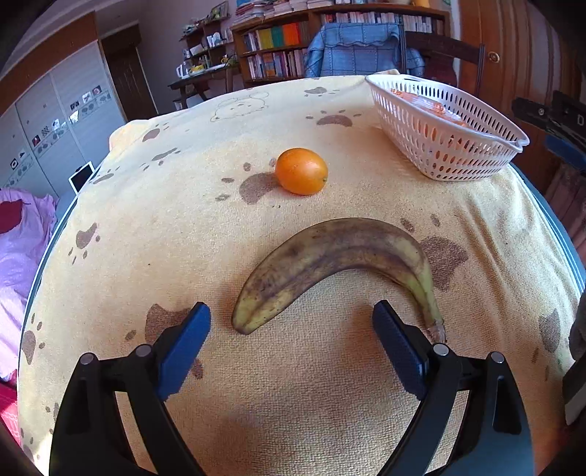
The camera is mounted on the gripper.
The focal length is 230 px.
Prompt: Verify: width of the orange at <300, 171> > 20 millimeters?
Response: yes

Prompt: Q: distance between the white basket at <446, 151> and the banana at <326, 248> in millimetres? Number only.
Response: 128

